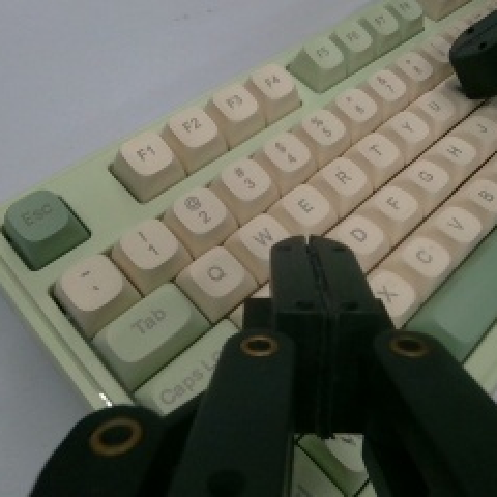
Input: The key at [96, 295] — how wide is it in reality? Measure in millimeters.
Output: 17 mm
Input: If you measured straight from the keyboard at [471, 191] to the key at [96, 295] with a ruler, what would you get? Measure in millimeters.
Output: 127 mm
Input: What depth would a depth sensor at the camera report for the key at [96, 295]? Measure in millimeters.
Output: 121 mm
Input: Please tell me the depth of the keyboard at [471, 191] as seen from the camera. Measure in millimeters.
Output: 157 mm
